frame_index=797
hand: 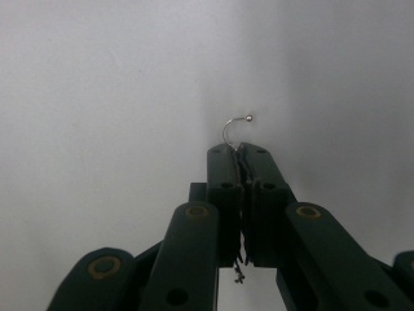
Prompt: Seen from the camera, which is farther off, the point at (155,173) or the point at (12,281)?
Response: the point at (12,281)

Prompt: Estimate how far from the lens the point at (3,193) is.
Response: approx. 0.114 m

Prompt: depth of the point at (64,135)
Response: approx. 0.105 m

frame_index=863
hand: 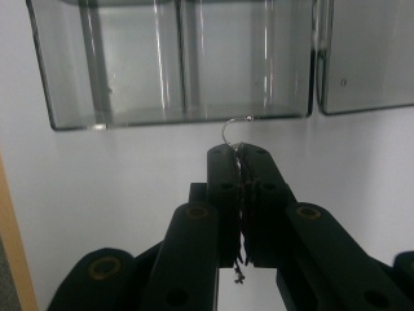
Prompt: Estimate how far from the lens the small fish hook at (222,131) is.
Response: approx. 0.179 m

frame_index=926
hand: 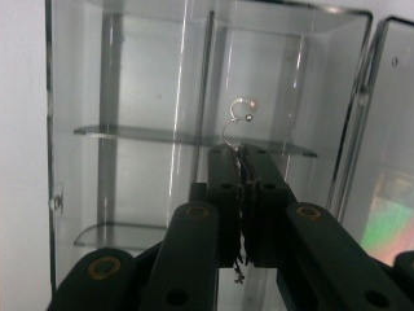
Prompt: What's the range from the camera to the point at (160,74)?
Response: approx. 0.150 m

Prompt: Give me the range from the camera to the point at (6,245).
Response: approx. 0.172 m

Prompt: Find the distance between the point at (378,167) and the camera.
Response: approx. 0.167 m

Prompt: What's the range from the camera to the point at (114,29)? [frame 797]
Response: approx. 0.092 m

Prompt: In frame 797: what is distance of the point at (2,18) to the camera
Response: approx. 0.091 m

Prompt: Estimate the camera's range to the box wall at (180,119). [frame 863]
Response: approx. 0.174 m

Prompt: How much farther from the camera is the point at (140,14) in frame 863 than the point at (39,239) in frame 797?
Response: 0.035 m

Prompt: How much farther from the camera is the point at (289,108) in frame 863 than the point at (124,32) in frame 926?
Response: 0.033 m

